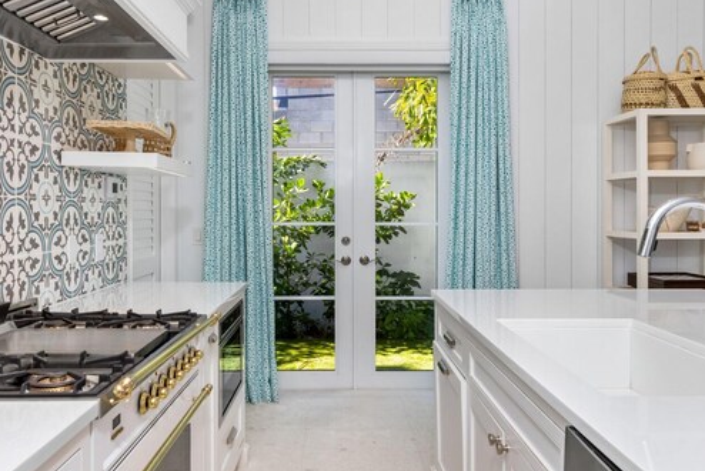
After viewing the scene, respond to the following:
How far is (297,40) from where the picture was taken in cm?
361

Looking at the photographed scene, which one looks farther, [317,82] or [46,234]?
[317,82]

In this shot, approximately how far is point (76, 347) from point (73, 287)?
2.65 feet

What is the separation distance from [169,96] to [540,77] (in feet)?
7.84

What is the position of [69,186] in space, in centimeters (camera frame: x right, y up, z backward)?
(-115, 20, -228)

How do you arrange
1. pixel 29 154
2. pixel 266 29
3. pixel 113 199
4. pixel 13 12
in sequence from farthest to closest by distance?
pixel 266 29 > pixel 113 199 > pixel 29 154 > pixel 13 12

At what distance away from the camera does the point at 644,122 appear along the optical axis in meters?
3.26

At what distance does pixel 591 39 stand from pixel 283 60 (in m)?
1.99

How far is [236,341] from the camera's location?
2609 millimetres

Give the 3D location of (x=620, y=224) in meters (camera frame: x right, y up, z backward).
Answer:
(1.73, 0.07, -3.73)

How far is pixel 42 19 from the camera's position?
174cm

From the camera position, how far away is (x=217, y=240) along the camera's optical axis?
140 inches

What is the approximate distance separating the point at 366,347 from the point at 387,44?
1994 millimetres

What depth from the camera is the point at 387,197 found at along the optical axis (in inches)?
151

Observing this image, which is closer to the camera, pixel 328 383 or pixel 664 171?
pixel 664 171

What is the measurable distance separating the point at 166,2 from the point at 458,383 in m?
1.63

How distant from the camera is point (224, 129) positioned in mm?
3549

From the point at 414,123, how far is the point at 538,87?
0.82 meters

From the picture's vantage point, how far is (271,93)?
12.4 feet

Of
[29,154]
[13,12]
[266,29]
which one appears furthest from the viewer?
[266,29]

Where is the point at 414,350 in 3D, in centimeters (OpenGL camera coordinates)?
(42, -78, -389)

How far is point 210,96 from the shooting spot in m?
3.55

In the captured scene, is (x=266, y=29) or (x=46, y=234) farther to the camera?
(x=266, y=29)
